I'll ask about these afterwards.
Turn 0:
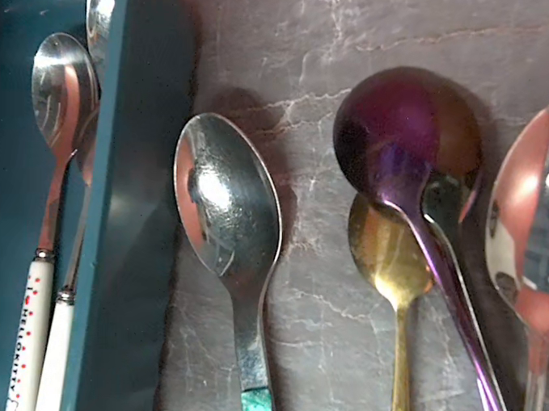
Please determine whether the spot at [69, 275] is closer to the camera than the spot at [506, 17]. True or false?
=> false
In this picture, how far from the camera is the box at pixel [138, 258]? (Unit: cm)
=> The camera's distance to the box at pixel [138, 258] comes out to 19.9 cm.
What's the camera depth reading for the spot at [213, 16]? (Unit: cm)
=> From the viewpoint of this photo, the spot at [213, 16] is 24.5 cm away.
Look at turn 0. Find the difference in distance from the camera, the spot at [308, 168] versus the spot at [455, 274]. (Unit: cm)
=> Along the optical axis, the spot at [308, 168] is offset behind the spot at [455, 274] by 3.9 cm.
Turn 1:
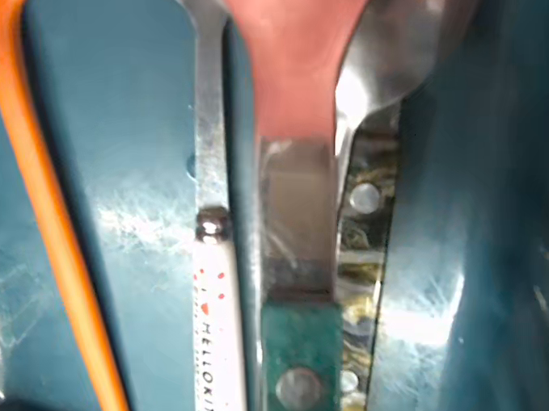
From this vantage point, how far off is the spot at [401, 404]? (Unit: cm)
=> By my estimate, the spot at [401, 404] is 13.4 cm from the camera.
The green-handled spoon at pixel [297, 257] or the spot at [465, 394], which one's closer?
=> Looking at the spot at [465, 394] and the green-handled spoon at pixel [297, 257], what sits nearer the lens is the green-handled spoon at pixel [297, 257].
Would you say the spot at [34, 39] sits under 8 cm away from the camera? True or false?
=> false
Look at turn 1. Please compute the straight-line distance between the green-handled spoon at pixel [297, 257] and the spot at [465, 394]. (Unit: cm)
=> Going straight from the green-handled spoon at pixel [297, 257] to the spot at [465, 394] covers 7.6 cm.
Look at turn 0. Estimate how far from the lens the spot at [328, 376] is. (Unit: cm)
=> The spot at [328, 376] is at a depth of 20.0 cm.
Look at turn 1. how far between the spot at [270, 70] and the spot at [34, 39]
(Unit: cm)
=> The real-world distance between the spot at [270, 70] and the spot at [34, 39] is approximately 7.7 cm.
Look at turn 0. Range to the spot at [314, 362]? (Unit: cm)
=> The distance between the lens and the spot at [314, 362] is 20.3 cm.
